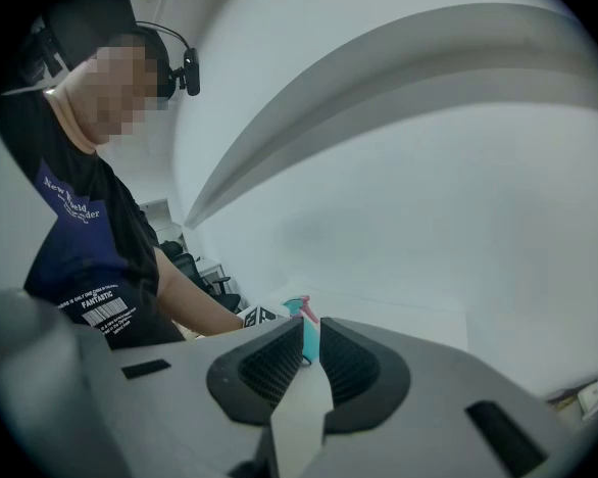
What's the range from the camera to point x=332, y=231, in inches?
21.8 in from the camera.
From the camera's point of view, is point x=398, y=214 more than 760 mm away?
No
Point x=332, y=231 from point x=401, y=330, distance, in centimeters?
39.4 cm or so.
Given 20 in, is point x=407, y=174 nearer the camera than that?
Yes
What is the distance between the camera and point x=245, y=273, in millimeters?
Approximately 1316 mm.
